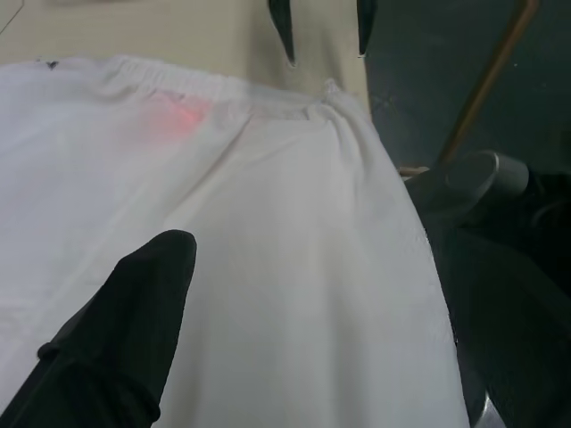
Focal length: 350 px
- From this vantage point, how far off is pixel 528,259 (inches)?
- 3.1 in
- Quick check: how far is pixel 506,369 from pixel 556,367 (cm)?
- 1.3 cm
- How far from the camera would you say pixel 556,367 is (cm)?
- 6.1 cm
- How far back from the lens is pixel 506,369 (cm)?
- 7.3 cm
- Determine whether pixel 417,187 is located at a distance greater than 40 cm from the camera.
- yes
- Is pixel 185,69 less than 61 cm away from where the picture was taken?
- yes
